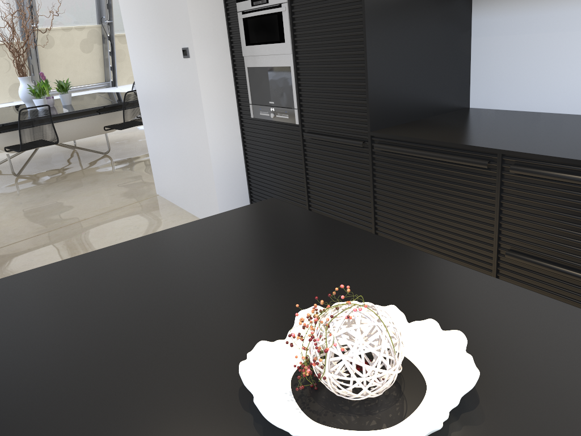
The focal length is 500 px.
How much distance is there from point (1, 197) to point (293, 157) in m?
3.95

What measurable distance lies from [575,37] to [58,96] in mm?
9160

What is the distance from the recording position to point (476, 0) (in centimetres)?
282

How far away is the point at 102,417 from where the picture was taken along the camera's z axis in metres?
0.76

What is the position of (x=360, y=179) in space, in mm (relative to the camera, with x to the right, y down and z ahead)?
(388, -214, 2807)

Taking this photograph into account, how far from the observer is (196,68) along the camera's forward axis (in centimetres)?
350

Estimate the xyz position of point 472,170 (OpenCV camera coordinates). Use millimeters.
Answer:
(790, -205, 2178)

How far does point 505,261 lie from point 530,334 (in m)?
1.42

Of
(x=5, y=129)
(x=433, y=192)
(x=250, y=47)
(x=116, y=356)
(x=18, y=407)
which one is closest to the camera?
(x=18, y=407)

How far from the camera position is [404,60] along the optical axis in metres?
2.65

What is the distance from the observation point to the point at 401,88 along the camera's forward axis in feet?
8.80

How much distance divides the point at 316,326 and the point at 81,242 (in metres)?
3.64

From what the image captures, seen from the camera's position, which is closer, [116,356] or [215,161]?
[116,356]

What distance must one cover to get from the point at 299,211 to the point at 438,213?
3.55 feet

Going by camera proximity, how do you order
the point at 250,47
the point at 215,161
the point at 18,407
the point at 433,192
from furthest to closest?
the point at 215,161 > the point at 250,47 > the point at 433,192 > the point at 18,407

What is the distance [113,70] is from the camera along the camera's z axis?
33.2 feet

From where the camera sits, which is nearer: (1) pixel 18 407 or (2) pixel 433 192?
(1) pixel 18 407

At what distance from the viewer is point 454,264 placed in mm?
1117

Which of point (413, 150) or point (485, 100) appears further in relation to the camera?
point (485, 100)

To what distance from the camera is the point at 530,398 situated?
27.8 inches

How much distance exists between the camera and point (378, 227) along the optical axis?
2785mm

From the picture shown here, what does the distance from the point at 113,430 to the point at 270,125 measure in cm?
287

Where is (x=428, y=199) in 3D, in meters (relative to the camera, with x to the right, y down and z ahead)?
(0.67, -0.09, 2.44)
